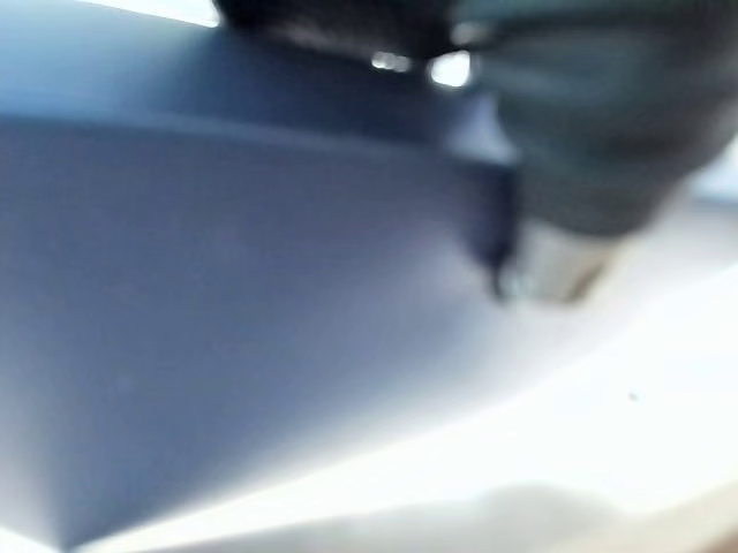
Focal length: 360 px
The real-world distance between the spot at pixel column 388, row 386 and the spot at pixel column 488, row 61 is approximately 107 millimeters.
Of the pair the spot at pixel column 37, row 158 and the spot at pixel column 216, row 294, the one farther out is the spot at pixel column 216, row 294.
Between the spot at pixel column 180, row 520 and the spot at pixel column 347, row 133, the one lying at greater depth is the spot at pixel column 180, row 520.
